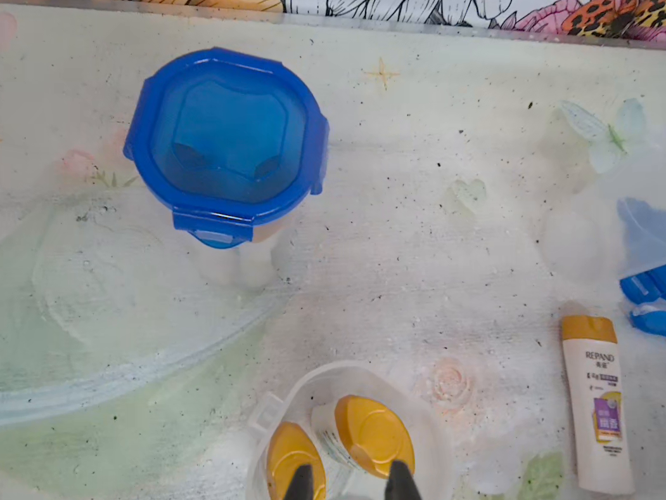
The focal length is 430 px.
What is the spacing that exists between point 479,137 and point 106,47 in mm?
336

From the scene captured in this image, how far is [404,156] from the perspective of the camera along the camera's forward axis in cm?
38.1

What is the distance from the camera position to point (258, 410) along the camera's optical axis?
292mm

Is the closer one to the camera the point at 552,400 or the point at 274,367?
the point at 274,367

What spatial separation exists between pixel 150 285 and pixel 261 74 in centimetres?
17.3

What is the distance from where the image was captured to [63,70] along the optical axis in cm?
35.6

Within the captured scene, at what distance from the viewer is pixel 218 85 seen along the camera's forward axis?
0.20 meters

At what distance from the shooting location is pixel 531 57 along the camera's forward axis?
448mm

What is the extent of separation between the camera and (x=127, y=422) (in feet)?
0.92

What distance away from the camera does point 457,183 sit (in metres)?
0.38

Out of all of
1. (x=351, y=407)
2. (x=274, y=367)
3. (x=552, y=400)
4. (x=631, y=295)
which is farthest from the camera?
(x=631, y=295)

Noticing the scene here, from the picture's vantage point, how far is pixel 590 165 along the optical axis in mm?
413

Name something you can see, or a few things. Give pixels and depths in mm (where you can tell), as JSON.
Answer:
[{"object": "open clear cup", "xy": [432, 446]}, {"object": "blue lid", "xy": [227, 143], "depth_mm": 193}]

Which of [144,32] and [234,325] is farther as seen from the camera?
[144,32]

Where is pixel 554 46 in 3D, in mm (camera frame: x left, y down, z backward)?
(-247, -212, -460)

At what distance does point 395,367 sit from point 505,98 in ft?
0.92

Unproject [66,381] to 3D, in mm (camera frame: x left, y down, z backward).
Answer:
(169, 79, -283)

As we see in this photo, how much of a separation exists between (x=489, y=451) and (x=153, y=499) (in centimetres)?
22.9
